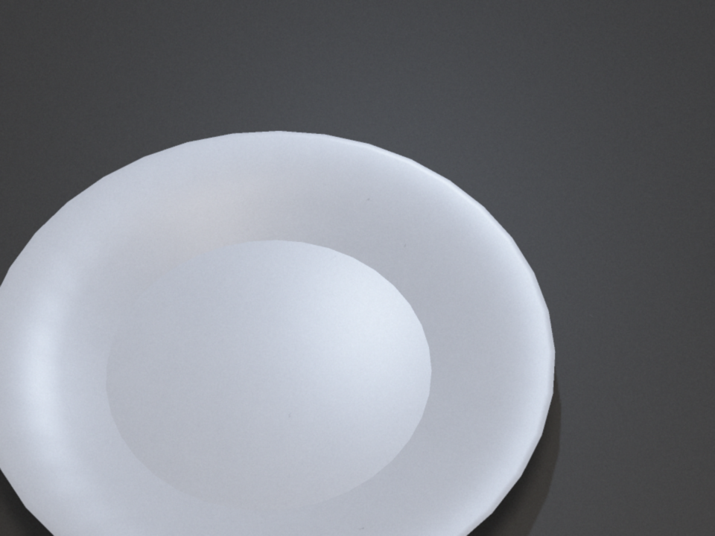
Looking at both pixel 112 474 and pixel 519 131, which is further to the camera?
pixel 519 131

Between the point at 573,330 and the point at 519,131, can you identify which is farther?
the point at 519,131

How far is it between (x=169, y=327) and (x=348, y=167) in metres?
0.108

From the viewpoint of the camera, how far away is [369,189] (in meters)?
0.854

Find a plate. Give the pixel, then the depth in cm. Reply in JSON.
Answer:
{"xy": [271, 348], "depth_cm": 81.5}

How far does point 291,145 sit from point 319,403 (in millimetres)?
128

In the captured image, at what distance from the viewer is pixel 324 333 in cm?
82.0

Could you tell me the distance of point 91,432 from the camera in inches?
30.99

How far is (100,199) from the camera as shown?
847 mm

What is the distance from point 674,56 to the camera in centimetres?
91.9

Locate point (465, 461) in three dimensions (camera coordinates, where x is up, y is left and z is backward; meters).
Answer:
(-0.076, -0.043, -0.772)

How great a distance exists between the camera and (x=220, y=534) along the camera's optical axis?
0.757 meters

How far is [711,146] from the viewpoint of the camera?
0.886 metres

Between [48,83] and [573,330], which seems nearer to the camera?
[573,330]

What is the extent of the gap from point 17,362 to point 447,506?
18.6 centimetres

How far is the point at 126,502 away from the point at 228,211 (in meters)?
0.150

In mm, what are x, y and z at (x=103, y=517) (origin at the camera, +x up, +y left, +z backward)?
(-96, 98, -756)

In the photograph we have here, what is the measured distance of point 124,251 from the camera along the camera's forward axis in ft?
2.752
